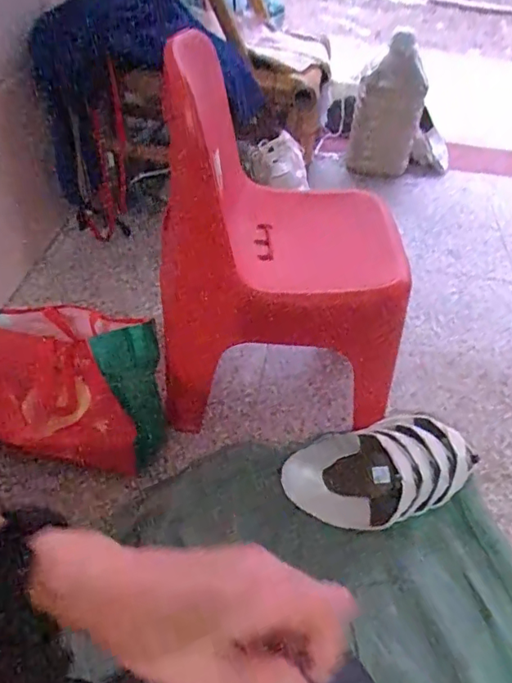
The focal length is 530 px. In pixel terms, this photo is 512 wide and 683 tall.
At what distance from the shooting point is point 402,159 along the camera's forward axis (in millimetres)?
1877

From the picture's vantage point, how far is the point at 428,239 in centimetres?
154.7

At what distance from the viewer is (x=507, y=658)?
74.0 cm

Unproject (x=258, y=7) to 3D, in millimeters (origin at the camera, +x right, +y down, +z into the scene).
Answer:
(8, -978, 1543)

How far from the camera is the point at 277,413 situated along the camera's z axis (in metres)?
1.00

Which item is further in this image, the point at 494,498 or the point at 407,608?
the point at 494,498

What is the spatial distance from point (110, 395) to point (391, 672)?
59.2cm

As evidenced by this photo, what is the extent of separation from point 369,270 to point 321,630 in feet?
2.61

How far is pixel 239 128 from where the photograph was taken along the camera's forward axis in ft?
4.28

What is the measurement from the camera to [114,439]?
3.042ft

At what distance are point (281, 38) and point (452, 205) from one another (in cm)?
85.0

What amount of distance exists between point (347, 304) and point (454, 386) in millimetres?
438

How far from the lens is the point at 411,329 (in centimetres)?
121.3

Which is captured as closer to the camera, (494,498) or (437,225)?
(494,498)

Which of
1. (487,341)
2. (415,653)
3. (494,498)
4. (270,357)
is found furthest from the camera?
(487,341)

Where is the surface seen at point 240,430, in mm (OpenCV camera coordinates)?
(-28, 162, 961)

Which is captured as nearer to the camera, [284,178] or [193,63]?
[193,63]

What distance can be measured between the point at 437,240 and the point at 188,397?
0.99 metres

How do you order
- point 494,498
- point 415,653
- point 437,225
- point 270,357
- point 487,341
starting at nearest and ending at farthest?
point 415,653, point 494,498, point 270,357, point 487,341, point 437,225

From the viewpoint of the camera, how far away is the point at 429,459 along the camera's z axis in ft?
2.76

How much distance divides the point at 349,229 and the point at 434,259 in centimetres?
63.4

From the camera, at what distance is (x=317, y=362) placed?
1.08 metres

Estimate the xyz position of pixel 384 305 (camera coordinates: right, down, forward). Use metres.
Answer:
(0.200, -0.055, 0.820)
